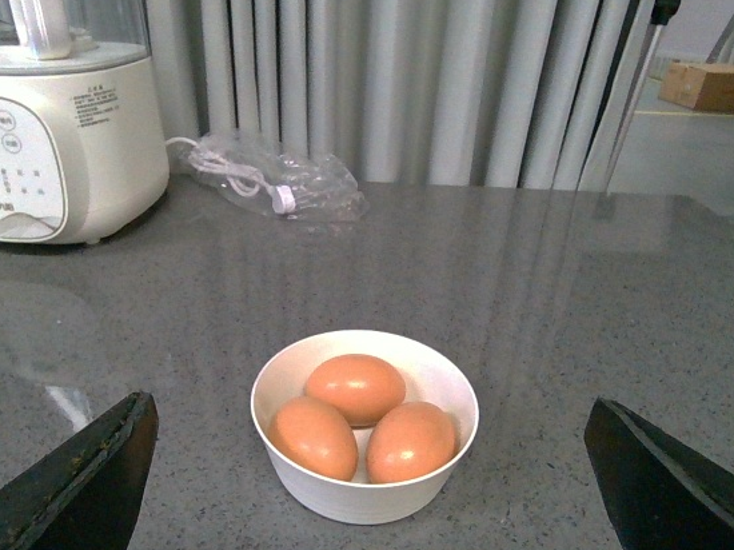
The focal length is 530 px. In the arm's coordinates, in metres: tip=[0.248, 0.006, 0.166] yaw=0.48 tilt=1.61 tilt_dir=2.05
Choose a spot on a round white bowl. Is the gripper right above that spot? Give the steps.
Round white bowl: pixel (292, 481)
Going straight down, the gripper lands: below the image
Gap right in the image: about -0.024 m
Gap up in the image: about 0.106 m
Image right, in the arm's axes = (cos(yaw), sin(yaw)) = (cos(0.48), sin(0.48)) = (0.887, 0.462)
Image up, in the arm's axes = (-sin(yaw), cos(yaw)) = (-0.462, 0.887)
Move = gap right * image right + gap up * image up = -0.024 * (0.887, 0.462) + 0.106 * (-0.462, 0.887) = (-0.070, 0.083) m
Goal = tip + move = (0.248, 0.006) + (-0.070, 0.083) = (0.178, 0.089) m
Distance to move = sqrt((-0.070)^2 + 0.083^2) = 0.109 m
Lined up (within 0.02 m)? 0.109 >= 0.02, so no
